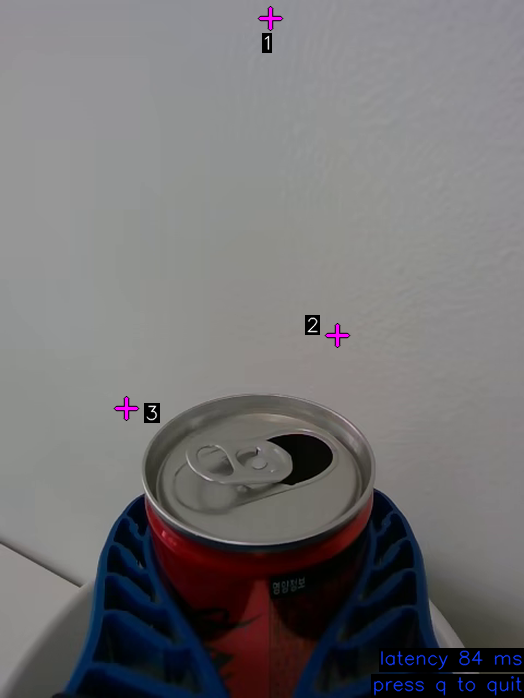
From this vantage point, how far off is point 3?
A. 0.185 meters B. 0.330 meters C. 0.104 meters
B. 0.330 meters
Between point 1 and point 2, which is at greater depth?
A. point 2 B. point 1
A. point 2
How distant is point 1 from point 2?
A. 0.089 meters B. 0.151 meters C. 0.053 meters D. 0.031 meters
B. 0.151 meters
